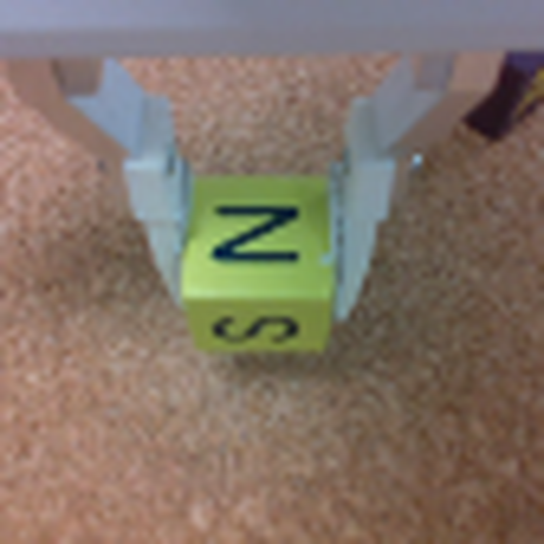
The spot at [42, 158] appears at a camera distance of 26 cm.
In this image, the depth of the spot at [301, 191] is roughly 18 cm.
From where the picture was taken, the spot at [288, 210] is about 17 cm away.
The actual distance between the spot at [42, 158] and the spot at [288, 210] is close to 13 cm.
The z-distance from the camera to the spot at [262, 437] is 20 cm.
